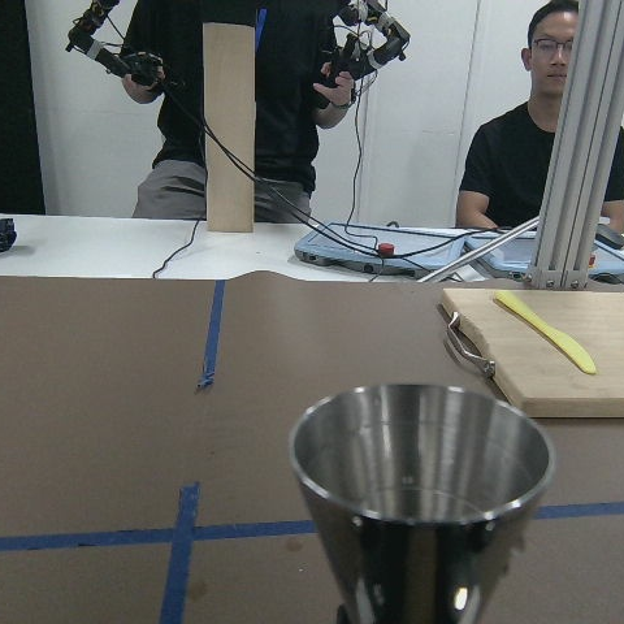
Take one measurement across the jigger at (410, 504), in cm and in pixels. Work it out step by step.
Actual size ≈ 6.1 cm
Opposite edges: (307, 504), (536, 504)
Size in the image = 536 − 307 = 229 px
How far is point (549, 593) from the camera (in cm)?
29.7
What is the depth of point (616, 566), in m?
0.317
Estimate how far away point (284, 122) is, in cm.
155.4
